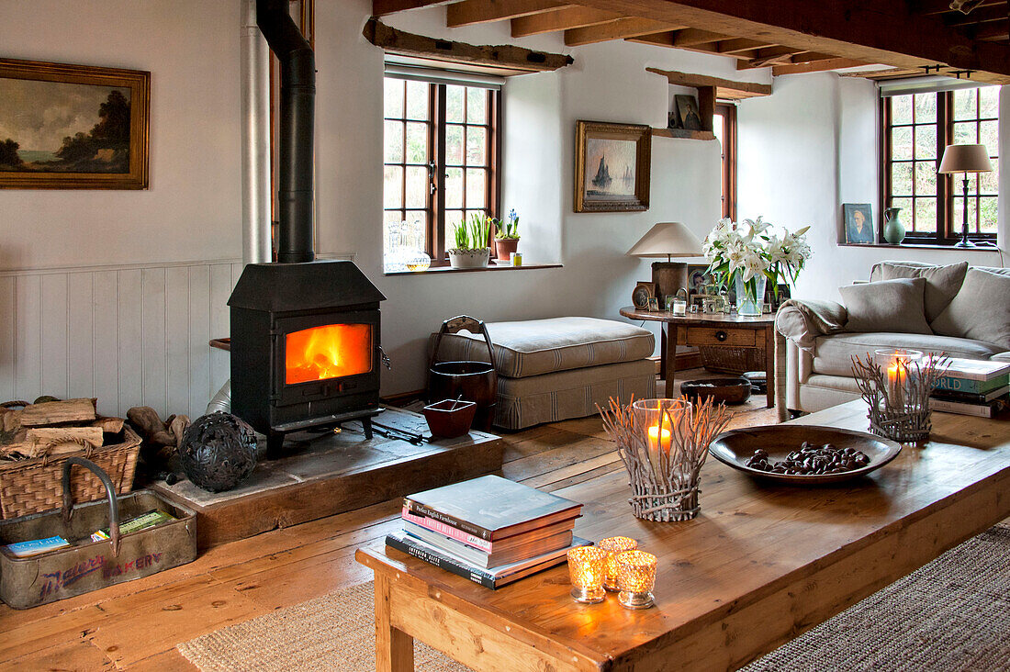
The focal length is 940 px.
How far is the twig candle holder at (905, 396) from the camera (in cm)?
284.8
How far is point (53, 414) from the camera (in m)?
3.582
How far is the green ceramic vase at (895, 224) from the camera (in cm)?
743.4
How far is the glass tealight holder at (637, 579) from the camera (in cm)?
161.8
